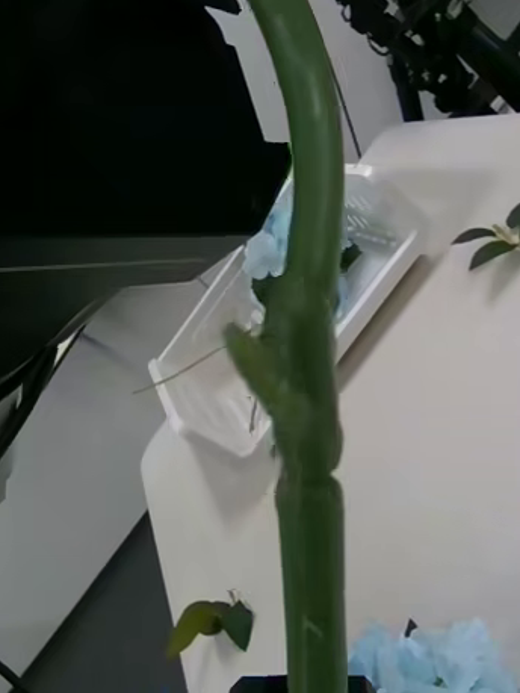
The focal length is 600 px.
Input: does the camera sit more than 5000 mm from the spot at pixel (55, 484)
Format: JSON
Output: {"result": false}
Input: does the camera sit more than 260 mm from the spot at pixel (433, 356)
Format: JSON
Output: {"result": true}
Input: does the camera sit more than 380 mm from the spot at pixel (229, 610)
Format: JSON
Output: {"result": true}
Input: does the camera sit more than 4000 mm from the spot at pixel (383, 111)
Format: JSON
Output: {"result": false}
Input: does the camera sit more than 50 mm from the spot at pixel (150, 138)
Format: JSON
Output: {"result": true}
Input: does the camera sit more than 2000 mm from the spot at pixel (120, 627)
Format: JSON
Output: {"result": true}
